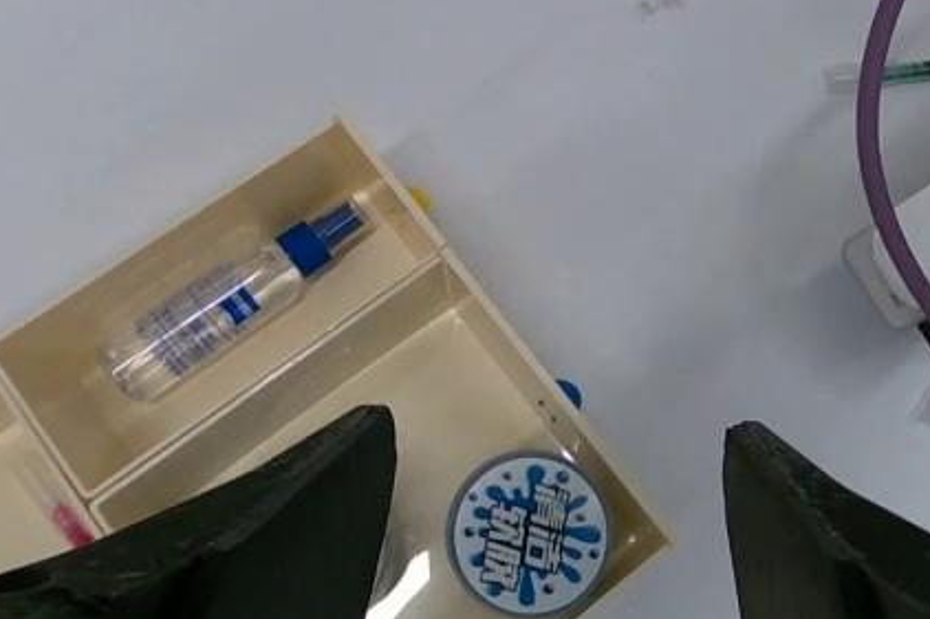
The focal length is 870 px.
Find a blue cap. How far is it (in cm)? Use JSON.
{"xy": [311, 243], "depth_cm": 39.1}
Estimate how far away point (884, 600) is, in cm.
7.2
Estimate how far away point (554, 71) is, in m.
0.45
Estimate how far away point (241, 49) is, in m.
0.44
